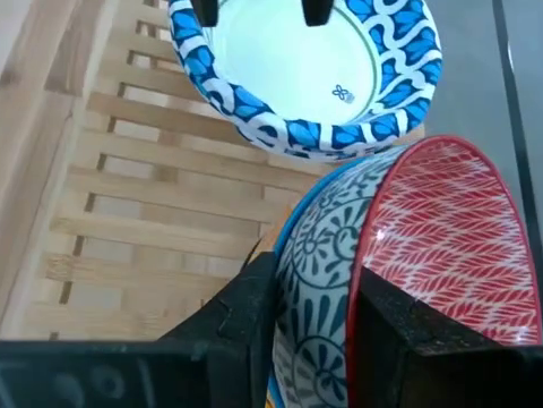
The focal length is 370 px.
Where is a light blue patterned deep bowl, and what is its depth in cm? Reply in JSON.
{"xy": [322, 90], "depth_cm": 27.3}
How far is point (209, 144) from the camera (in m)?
0.255
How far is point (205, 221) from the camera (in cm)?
23.9
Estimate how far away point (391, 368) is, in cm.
6.7
